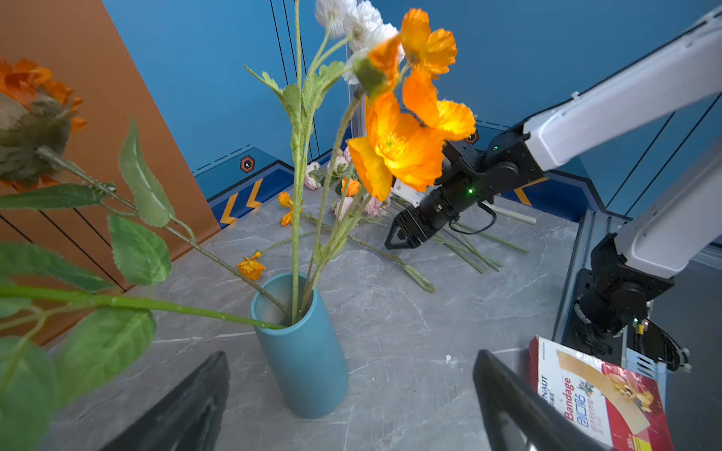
Input: To help a person at the camera spot the orange bloom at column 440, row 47, should I tell them it's left or right of the vase?
Output: Right
Input: In an image editor, if I drag the gripper horizontally until it overlaps the vase, which direction, right or left, do I drag?
Output: Left
Input: Viewed upside down, would the vase look lower in the photo than the orange bloom?
Output: No
